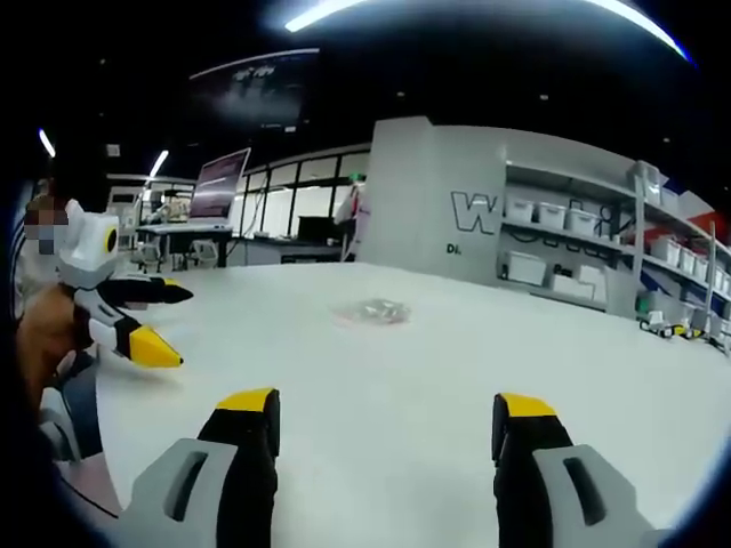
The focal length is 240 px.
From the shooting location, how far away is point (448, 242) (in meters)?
2.773

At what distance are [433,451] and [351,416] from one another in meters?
0.066

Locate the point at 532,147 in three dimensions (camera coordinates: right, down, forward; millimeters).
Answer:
(1901, -1685, 2188)

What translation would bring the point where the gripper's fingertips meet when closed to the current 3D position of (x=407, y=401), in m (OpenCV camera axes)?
(0.013, 0.045, 0.061)

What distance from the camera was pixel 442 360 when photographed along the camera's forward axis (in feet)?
0.902

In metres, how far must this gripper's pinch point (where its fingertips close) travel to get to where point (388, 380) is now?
0.099

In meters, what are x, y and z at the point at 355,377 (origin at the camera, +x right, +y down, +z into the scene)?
(-0.022, 0.090, 0.218)

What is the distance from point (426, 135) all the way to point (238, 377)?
3275 millimetres

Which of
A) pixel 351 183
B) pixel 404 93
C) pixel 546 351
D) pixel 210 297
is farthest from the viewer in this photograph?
pixel 351 183

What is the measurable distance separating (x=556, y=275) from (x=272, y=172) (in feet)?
17.801

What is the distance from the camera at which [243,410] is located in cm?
7.7

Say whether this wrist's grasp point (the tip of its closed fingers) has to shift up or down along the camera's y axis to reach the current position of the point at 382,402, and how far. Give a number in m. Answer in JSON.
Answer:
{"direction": "down", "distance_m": 0.043}

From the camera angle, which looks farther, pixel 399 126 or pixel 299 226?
pixel 299 226

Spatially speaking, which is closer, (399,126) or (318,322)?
(318,322)

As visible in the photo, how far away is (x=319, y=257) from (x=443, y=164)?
190.5 cm

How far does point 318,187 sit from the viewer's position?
4.086m

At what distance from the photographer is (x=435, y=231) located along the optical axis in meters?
2.815

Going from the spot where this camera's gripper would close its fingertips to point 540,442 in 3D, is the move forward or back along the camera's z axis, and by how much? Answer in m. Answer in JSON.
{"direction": "back", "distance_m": 0.074}

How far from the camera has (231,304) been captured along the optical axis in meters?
0.357

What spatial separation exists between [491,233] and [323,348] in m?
2.740

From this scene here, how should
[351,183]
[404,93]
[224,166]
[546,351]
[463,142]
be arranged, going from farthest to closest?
[351,183] > [463,142] > [404,93] > [224,166] > [546,351]

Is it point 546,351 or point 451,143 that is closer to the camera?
point 546,351

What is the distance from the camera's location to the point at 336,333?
31.7 centimetres

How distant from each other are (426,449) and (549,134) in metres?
3.510

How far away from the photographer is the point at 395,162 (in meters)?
2.845

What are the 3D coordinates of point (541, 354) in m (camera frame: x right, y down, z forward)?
(0.257, 0.112, 0.307)

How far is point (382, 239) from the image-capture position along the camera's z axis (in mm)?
3011
